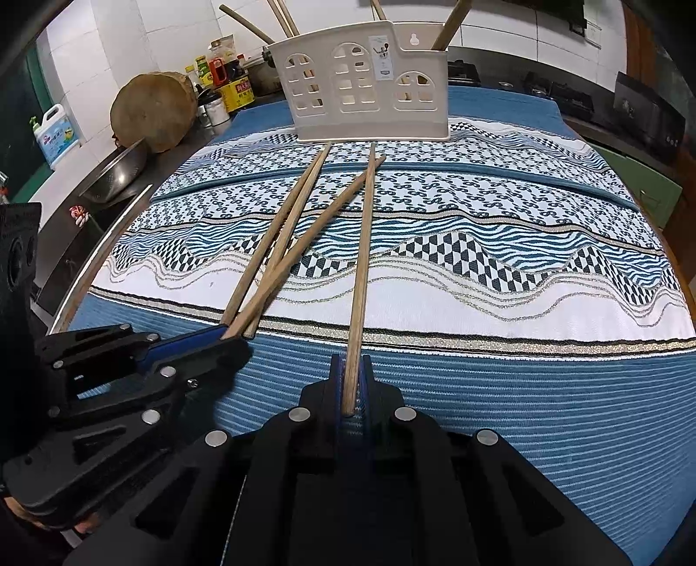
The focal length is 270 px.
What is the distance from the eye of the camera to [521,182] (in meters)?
0.189

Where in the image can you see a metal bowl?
(113, 173)

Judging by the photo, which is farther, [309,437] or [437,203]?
[437,203]

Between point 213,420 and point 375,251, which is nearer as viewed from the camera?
point 213,420

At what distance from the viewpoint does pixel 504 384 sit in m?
0.109

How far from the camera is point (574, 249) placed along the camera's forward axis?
140 mm

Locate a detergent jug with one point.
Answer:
(57, 135)

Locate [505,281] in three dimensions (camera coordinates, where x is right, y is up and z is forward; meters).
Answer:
(0.095, 0.009, 0.140)

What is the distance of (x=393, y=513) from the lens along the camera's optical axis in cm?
8.6

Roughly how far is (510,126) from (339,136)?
9.37 inches

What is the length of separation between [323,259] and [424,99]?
20.6 cm

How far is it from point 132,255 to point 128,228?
0.097 m

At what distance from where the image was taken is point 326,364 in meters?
0.134

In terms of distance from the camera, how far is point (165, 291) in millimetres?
191

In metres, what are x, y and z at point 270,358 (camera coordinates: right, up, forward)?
(-0.042, -0.034, 0.141)

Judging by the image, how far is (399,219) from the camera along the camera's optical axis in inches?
7.29

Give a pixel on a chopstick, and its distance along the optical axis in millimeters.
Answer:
(363, 261), 165 millimeters

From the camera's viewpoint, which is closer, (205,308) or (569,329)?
(569,329)

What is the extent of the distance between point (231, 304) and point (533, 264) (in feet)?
0.649

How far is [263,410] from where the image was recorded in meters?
0.124

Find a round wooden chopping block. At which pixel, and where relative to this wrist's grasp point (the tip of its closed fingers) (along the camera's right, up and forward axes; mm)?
[152,113], offset (-592, 591, 377)
